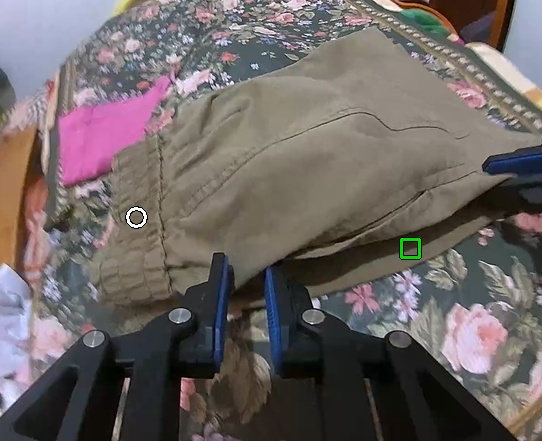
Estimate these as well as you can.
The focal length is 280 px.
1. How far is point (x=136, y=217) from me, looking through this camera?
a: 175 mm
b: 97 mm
a
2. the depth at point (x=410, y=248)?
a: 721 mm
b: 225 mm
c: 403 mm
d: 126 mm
d
